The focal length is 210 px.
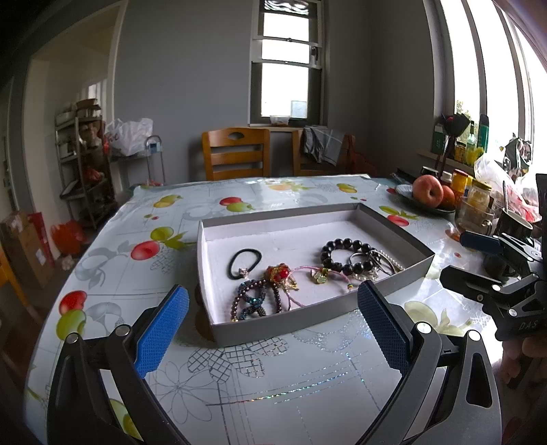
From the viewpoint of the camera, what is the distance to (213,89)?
1.070 metres

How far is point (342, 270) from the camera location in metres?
0.245

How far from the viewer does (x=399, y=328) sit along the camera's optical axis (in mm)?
66

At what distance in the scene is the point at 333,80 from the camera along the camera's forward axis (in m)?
1.172

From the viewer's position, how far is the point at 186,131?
1137mm

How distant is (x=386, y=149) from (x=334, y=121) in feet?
1.343

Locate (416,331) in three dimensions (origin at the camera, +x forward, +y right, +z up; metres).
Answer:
(0.061, 0.056, -0.041)

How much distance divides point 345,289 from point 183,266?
211mm

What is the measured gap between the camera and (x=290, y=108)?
4.355 ft

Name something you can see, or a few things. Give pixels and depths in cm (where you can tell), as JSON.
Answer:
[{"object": "dark purple bead bracelet", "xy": [278, 300]}, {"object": "pink cord bracelet", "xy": [320, 273]}, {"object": "black hair tie", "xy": [244, 262]}, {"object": "black bead bracelet", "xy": [344, 255]}, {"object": "shallow grey tray", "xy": [394, 291], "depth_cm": 22.3}]

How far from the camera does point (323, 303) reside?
6.67 inches

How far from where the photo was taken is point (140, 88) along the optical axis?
919 mm

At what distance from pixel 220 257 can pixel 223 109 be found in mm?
1189

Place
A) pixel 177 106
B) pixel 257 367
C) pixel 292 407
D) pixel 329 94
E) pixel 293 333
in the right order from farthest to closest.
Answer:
pixel 329 94, pixel 177 106, pixel 293 333, pixel 257 367, pixel 292 407

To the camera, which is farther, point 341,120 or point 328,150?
point 341,120

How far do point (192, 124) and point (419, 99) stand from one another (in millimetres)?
1384

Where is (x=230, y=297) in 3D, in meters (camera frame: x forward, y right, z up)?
(0.216, -0.047, -0.077)

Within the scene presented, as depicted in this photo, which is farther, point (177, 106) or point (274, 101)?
point (274, 101)
